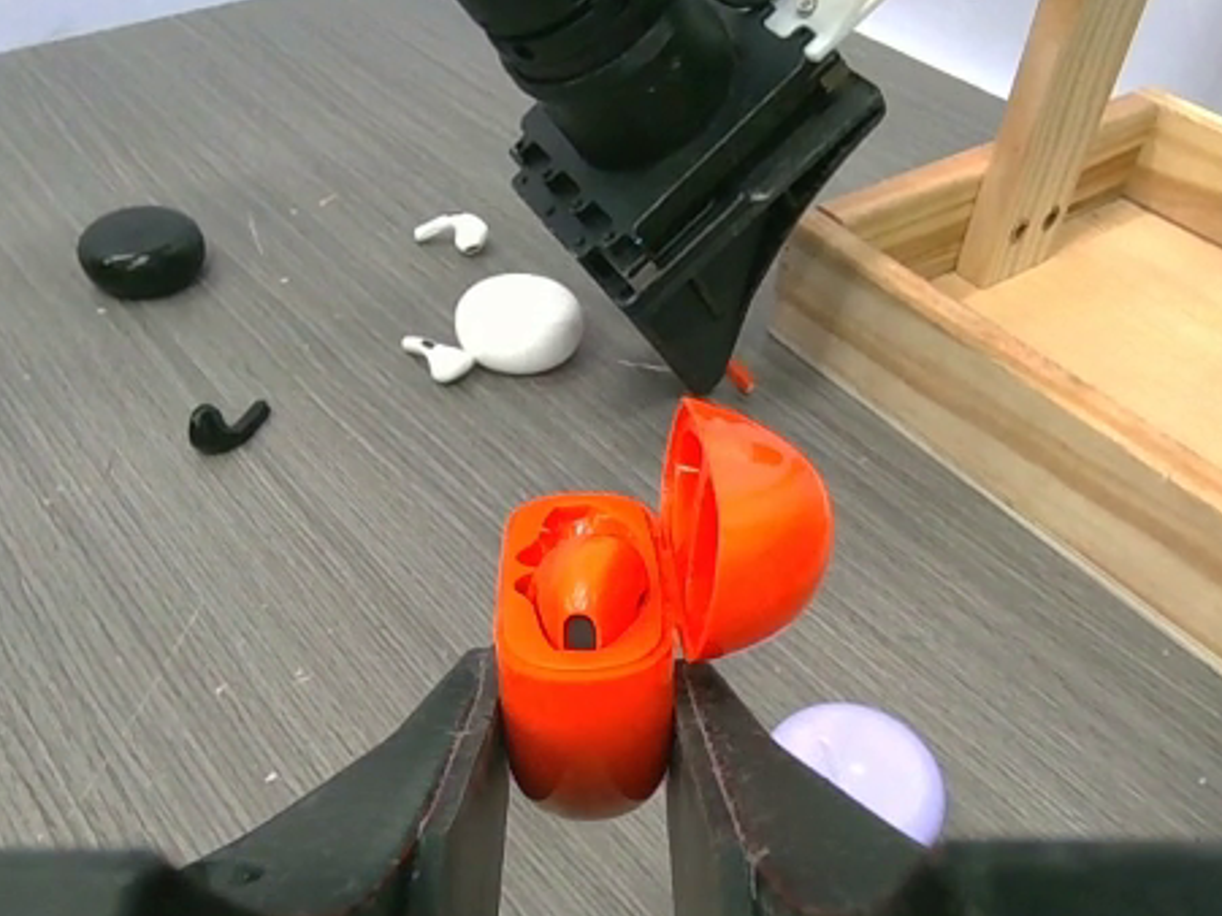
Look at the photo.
### Starting at the middle of the photo, does the path to the black disc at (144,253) head towards or away from the left border?
towards

### Suppose something hits the white earbud at (470,229) on the side opposite the black disc. Does the white earbud at (470,229) move left or right in the image?
left

